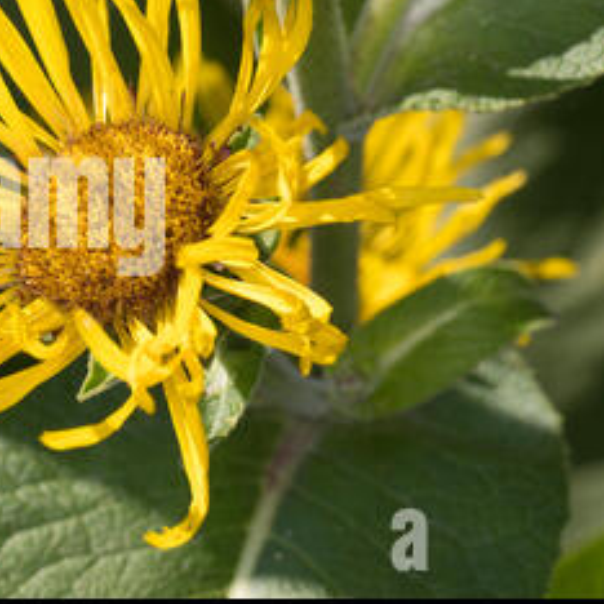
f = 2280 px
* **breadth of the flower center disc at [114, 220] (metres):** 0.03
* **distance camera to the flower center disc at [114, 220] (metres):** 0.29
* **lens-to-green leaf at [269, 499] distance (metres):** 0.32
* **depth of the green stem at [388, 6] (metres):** 0.30
